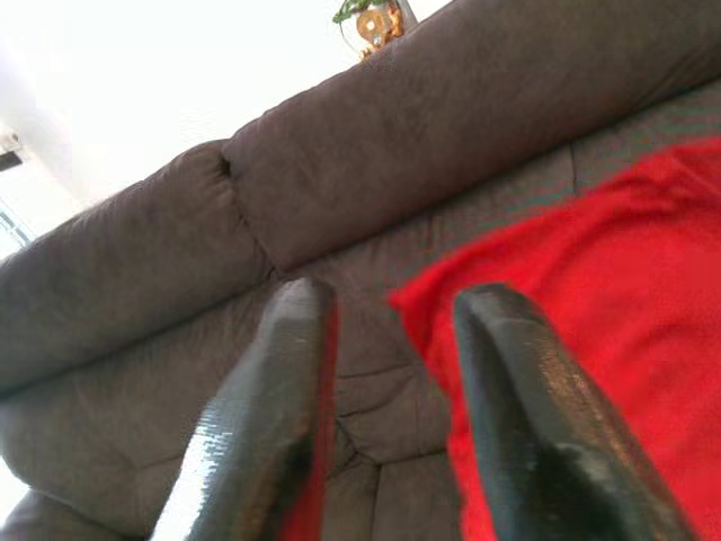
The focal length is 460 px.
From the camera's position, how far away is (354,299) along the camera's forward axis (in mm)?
597

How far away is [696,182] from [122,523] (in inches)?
38.55

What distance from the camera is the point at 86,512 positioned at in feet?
2.65

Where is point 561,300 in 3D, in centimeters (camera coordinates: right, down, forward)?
(19.4, 3.2, 44.0)

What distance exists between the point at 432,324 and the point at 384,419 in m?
0.18

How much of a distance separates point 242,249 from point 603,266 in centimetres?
43.8

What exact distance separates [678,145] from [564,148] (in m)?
0.10

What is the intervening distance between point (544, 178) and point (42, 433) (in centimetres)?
91.8

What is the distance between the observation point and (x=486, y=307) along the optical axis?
8.4 centimetres

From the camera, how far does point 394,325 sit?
23.00 inches

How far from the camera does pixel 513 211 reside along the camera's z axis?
1.704 feet

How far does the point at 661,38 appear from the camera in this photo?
436 millimetres

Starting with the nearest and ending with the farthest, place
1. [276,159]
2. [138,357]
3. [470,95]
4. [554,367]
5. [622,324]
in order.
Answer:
[554,367] < [622,324] < [470,95] < [276,159] < [138,357]

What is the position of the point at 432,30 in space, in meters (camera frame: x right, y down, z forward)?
(0.074, -0.248, 0.476)

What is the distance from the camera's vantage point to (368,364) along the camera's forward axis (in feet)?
2.02

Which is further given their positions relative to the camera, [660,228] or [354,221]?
[354,221]

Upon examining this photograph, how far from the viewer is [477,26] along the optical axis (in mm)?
457

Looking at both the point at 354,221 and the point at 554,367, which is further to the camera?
the point at 354,221

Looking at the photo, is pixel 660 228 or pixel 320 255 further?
pixel 320 255

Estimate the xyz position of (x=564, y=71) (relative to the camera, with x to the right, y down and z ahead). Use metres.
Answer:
(0.203, -0.195, 0.452)

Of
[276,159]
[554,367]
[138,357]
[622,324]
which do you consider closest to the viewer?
[554,367]

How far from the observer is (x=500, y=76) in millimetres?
460

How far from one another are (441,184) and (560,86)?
0.15m
